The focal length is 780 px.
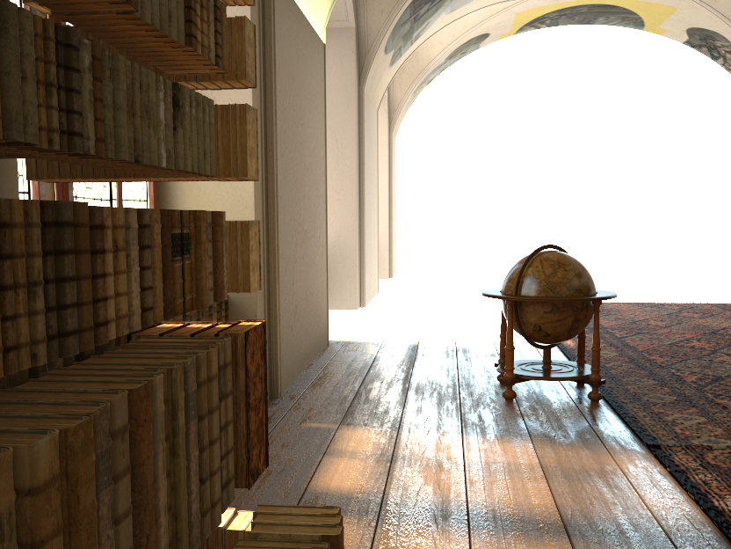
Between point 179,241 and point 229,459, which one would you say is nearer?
point 179,241

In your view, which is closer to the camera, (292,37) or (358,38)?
(292,37)

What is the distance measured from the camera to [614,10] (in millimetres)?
21914

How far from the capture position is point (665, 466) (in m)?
5.25

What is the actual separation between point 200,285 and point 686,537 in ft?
10.2

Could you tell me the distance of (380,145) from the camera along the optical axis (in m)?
22.4

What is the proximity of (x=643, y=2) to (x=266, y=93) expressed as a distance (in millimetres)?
16829

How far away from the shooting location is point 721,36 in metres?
21.3

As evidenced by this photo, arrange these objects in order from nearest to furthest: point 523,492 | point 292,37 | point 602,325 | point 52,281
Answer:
point 52,281 → point 523,492 → point 292,37 → point 602,325

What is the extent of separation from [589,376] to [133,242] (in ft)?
19.7

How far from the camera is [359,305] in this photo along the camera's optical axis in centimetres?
1512

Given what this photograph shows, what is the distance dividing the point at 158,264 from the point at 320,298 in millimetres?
7896

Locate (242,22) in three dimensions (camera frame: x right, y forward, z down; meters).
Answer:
(-0.44, 2.80, -0.89)

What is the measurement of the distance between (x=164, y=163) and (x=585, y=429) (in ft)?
16.0

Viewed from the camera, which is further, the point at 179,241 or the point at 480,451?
the point at 480,451

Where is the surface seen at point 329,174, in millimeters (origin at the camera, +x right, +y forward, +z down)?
(-686, 14724, -1874)

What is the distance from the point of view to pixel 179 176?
2703mm

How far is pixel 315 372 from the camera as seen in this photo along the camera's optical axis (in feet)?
28.5

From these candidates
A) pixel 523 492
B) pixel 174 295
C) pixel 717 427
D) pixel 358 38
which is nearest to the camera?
pixel 174 295

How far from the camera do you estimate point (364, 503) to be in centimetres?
461

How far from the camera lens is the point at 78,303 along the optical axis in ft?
5.14

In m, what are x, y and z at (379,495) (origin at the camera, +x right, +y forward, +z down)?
(0.08, 4.74, 1.36)

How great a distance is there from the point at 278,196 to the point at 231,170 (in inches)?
180
